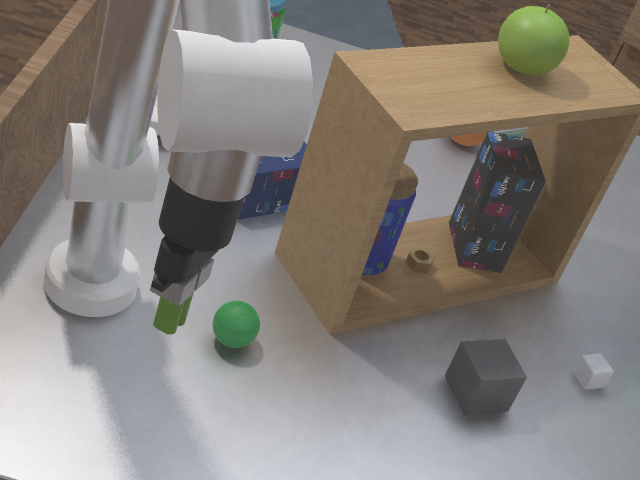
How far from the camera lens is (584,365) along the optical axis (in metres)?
1.361

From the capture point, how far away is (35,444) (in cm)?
109.6

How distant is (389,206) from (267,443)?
0.334 m

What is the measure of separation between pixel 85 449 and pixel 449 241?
0.617 m

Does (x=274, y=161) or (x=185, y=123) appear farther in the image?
(x=274, y=161)

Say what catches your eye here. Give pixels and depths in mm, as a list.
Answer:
- block (485, 376): 1247 mm
- cube (593, 371): 1347 mm

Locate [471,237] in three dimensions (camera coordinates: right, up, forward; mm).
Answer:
(201, 3, 1433)

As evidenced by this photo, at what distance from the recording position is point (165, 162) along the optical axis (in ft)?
4.933

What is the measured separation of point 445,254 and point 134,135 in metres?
0.538

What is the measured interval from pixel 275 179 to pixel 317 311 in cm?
19.9

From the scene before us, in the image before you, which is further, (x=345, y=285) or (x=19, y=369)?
(x=345, y=285)

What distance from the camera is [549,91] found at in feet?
4.199

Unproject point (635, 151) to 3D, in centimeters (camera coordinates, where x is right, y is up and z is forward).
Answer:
(54.4, 15.3, 185.8)

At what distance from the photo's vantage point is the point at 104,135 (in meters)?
1.097

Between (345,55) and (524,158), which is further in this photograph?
(524,158)

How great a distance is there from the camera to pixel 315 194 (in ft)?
4.280

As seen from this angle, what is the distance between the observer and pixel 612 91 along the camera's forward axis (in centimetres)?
132.1

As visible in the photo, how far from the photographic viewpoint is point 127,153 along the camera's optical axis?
1118mm
